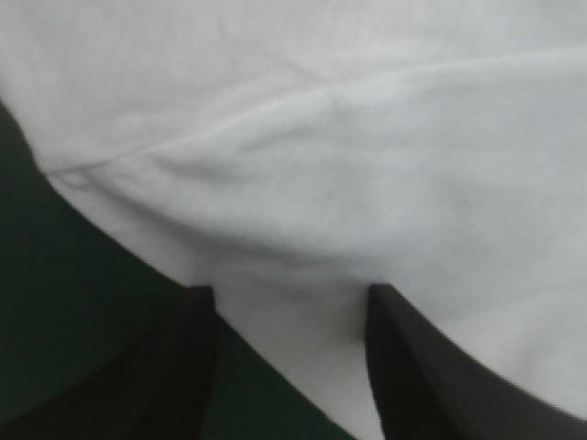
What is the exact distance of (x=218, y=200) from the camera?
0.101m

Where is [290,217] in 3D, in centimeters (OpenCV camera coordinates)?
(0.0, 0.5, 10.4)

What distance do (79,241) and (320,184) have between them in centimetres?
5.7

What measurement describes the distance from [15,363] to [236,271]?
0.214 feet

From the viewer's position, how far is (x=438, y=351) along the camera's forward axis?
0.084 metres

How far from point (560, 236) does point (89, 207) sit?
12.0cm

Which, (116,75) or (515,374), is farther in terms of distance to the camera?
(515,374)

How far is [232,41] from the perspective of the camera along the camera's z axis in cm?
9.4

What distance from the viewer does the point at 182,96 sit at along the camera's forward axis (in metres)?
0.097

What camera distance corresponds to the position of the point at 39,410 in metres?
0.065

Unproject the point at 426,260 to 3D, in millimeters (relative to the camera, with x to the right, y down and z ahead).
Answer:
(36, 17, 119)

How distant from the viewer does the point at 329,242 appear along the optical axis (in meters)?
0.108

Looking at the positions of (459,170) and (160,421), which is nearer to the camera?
(160,421)

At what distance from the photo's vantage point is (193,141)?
0.313 ft

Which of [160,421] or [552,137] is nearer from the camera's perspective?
[160,421]

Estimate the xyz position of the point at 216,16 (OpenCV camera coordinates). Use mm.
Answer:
(-15, -36, 91)

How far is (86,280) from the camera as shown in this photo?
111 mm

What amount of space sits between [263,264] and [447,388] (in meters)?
0.053

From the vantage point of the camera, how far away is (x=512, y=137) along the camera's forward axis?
113mm

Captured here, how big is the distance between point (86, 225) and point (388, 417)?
0.260 ft

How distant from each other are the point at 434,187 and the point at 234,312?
0.201 ft
